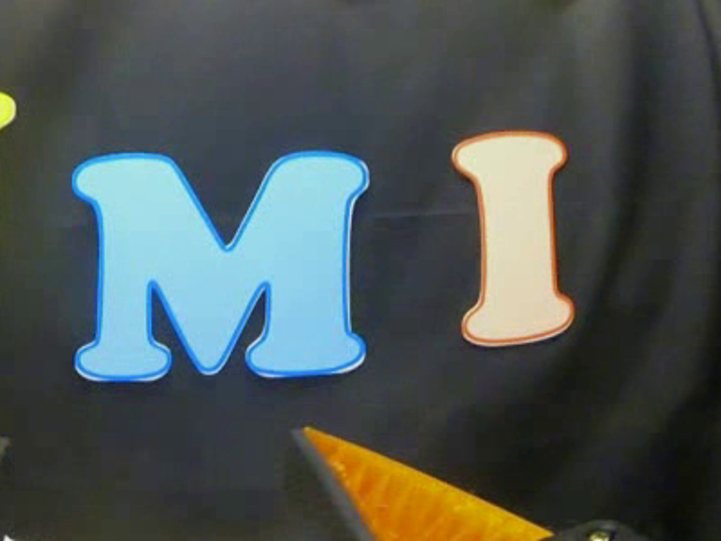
Seen from the camera, the spot at pixel 91,141 lies at a depth of 57.4cm.
The real-world distance between the spot at pixel 154,534 and the spot at pixel 91,141 is approximately 57.2cm.
The spot at pixel 69,74 is at a depth of 56.0cm.
